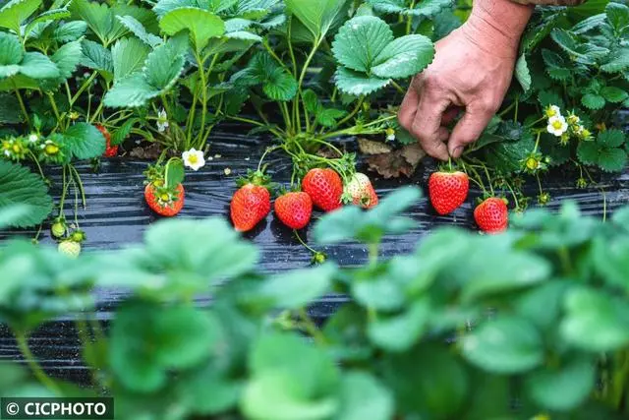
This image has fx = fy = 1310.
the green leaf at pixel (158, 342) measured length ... 0.07 m.
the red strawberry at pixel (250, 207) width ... 0.04 m.
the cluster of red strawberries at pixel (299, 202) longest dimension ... 0.15 m.
